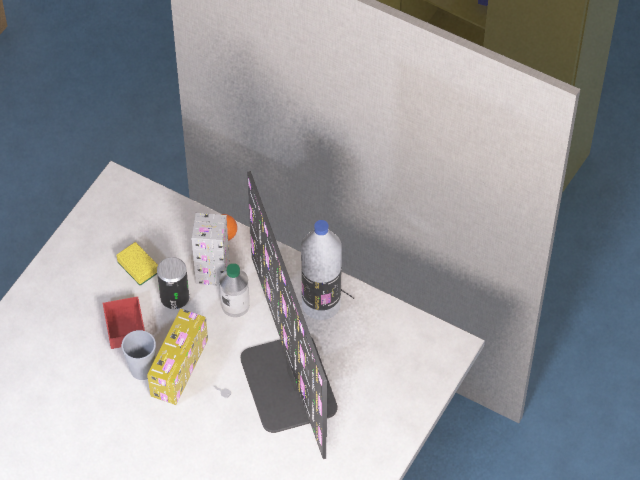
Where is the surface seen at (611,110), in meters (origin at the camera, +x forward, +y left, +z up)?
(5.870, -0.868, 0.386)

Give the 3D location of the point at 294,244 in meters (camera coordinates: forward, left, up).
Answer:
(5.185, 0.067, -0.012)

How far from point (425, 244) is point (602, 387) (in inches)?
31.75

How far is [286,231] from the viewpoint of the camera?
202.96 inches

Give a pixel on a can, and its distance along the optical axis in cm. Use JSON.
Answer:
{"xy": [173, 283], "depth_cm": 435.5}

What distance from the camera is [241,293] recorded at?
436.3 centimetres

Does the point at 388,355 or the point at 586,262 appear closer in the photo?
the point at 388,355

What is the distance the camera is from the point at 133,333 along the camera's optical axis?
429.1 centimetres

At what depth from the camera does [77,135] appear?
5817 millimetres

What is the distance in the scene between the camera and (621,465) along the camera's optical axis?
17.089ft

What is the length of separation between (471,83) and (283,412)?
0.82 meters

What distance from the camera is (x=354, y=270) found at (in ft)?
16.81

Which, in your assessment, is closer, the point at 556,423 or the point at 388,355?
the point at 388,355

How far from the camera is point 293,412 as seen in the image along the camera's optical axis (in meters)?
4.29

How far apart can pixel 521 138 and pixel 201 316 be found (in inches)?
31.58

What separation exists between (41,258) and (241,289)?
502 millimetres

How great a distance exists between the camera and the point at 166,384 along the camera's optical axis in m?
4.25

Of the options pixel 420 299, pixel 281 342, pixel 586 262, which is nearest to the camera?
pixel 281 342

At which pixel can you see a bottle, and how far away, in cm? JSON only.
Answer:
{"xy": [321, 272], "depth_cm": 427.1}
